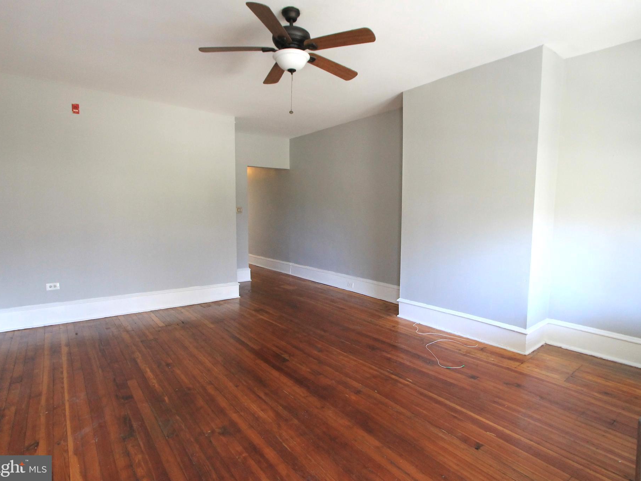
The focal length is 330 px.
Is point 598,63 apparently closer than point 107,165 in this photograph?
Yes

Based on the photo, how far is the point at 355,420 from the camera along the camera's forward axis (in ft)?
6.91

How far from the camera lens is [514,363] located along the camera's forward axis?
283 centimetres

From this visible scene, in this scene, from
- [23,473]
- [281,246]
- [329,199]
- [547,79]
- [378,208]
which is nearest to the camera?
[23,473]

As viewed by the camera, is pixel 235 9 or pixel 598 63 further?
pixel 598 63

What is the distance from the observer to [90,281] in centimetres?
419

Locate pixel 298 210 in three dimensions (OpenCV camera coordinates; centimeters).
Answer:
(-44, -61, 663)

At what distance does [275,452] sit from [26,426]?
5.18 ft

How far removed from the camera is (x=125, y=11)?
2424mm

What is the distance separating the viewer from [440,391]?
2.43m

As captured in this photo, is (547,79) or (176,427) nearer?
(176,427)

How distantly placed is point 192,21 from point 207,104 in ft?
6.80

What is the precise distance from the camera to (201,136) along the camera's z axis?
4883 mm

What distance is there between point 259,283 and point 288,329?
2509 millimetres

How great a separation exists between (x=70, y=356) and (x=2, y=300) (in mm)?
1383

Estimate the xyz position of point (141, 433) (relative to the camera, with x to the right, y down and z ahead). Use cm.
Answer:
(-107, 116, 202)

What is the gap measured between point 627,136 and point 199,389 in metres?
4.09

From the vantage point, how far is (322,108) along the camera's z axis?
15.1 feet

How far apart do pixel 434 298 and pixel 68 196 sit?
447cm

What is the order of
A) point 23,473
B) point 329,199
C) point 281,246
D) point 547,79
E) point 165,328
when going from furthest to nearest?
point 281,246, point 329,199, point 165,328, point 547,79, point 23,473

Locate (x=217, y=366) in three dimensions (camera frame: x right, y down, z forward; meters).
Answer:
(-0.88, 1.09, 2.89)

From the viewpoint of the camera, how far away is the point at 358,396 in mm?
2379

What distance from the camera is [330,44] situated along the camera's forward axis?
223cm
